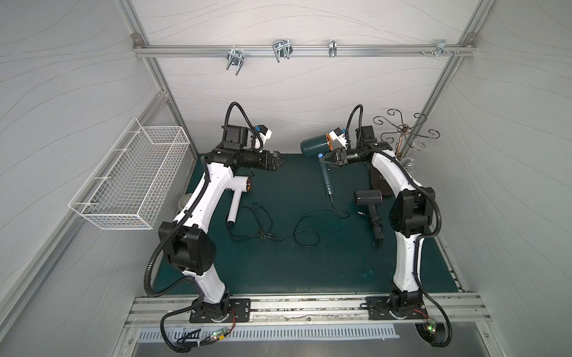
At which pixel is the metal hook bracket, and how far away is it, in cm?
(237, 56), 81.0 cm
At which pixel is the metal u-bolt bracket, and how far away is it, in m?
(282, 48), 0.789 m
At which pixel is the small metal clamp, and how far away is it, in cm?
(332, 49), 80.3 cm
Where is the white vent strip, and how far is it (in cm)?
(176, 334), 71.2 cm
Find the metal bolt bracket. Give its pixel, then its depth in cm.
(441, 48), 78.2 cm
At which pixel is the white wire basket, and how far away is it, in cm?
(132, 187), 70.1 cm
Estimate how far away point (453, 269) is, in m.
0.873
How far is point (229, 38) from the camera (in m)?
0.816
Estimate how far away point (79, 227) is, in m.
0.545
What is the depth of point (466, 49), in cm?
79.8
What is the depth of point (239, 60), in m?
0.822
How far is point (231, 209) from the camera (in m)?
0.982
